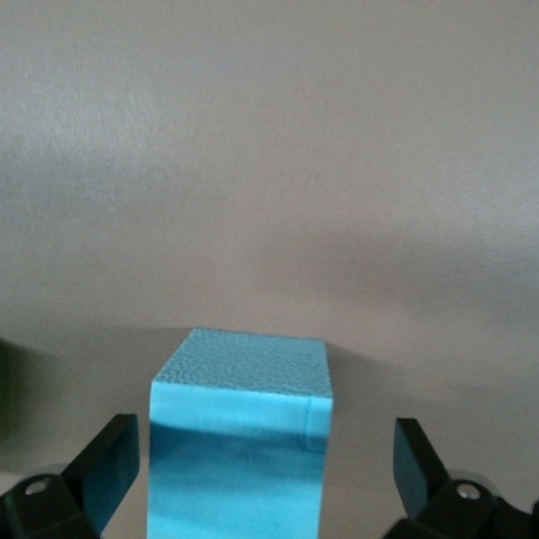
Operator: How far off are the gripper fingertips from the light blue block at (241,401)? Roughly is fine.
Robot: I'd put it at 3 centimeters.
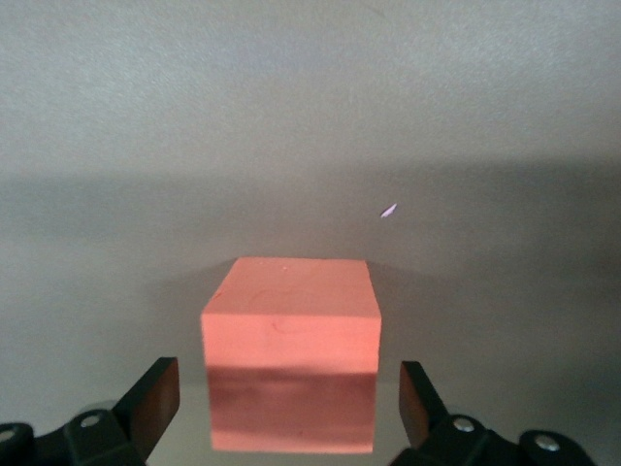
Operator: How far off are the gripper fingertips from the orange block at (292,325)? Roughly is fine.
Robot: I'd put it at 5 centimeters.
